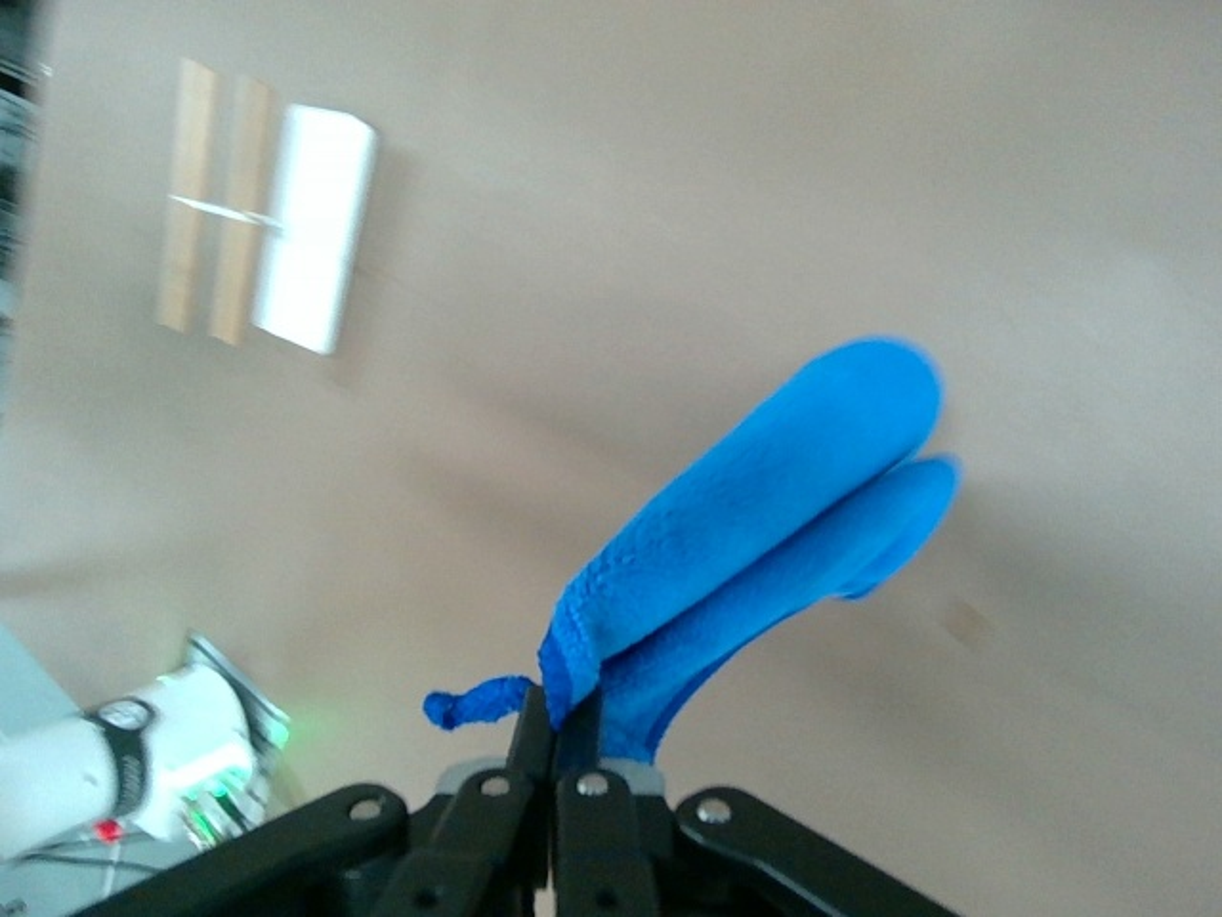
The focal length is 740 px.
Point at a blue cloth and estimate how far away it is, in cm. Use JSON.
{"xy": [812, 501], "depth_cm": 20.0}
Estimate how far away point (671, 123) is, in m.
0.59
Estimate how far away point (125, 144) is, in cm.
96.8
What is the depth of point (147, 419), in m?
0.97
